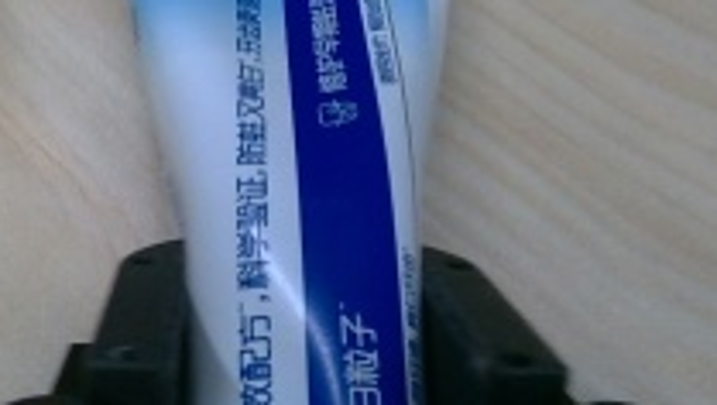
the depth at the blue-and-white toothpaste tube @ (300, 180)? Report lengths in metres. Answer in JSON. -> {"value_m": 0.086}
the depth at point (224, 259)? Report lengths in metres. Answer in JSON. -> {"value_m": 0.083}
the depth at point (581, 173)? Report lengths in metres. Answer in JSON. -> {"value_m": 0.137}
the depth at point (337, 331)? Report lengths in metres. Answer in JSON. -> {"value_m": 0.080}
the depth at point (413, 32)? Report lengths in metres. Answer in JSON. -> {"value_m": 0.099}
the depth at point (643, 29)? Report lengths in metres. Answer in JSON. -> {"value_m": 0.152}
